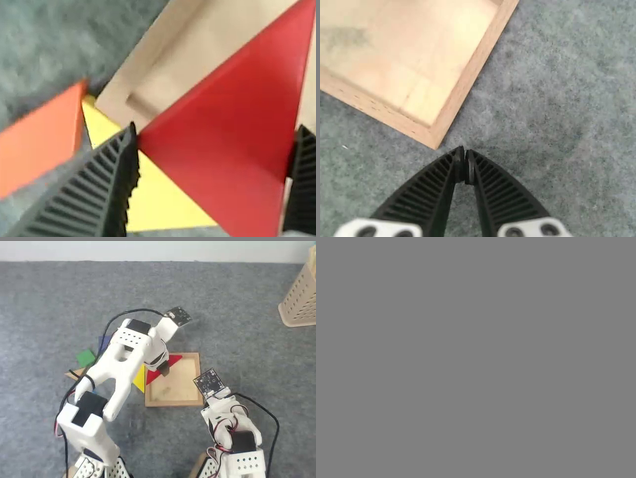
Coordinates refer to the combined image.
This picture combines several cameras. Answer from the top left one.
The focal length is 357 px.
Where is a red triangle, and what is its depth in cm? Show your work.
Location: (243, 110)
Edge pixels: (168, 108), (294, 131)
Apparent span = √((294 - 168)² + (131 - 108)²) = 128 px
Physical span ≈ 3.7 cm
Distance from the camera = focal length · physical span / apparent span = 357 · 3.7 / 128 = 10.3 cm
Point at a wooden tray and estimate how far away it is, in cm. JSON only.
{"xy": [168, 16], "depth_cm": 13.1}
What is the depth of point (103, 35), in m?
0.139
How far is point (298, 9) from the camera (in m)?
0.090
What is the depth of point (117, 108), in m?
0.143
